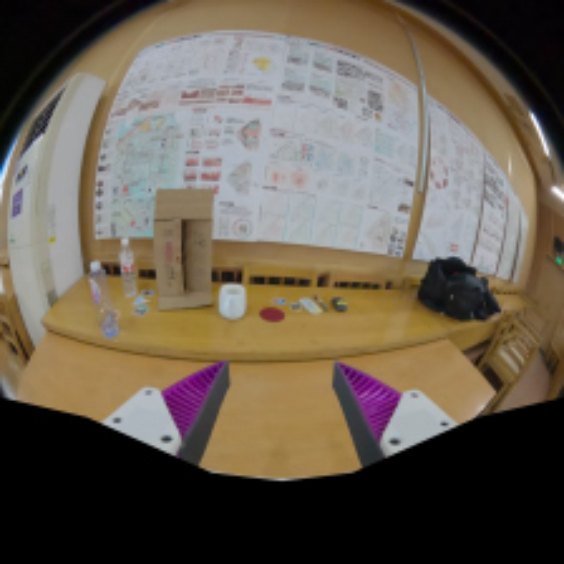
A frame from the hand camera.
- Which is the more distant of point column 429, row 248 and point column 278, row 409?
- point column 429, row 248
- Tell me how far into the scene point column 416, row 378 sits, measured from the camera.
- 59.1 centimetres
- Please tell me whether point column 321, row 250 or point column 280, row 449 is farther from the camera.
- point column 321, row 250
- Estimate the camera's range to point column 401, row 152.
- 88.7 centimetres
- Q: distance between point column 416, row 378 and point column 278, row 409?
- 48.3 centimetres
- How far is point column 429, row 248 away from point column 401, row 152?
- 62.6 centimetres
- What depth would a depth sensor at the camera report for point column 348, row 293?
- 105.4 centimetres
